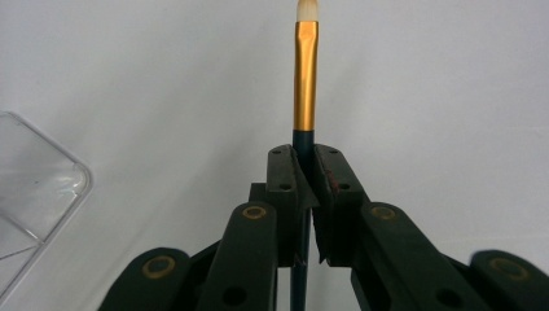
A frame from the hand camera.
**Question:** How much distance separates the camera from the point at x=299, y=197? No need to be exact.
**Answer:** I'd estimate 0.09 metres.

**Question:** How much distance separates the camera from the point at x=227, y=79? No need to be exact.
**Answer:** I'd estimate 0.15 metres.

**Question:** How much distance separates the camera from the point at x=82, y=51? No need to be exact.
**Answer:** I'd estimate 0.15 metres.

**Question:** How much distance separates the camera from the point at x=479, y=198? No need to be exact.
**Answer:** I'd estimate 0.15 metres.

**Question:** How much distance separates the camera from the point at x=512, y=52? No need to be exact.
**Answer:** I'd estimate 0.15 metres.

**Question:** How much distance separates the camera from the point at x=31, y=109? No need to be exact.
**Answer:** I'd estimate 0.15 metres.

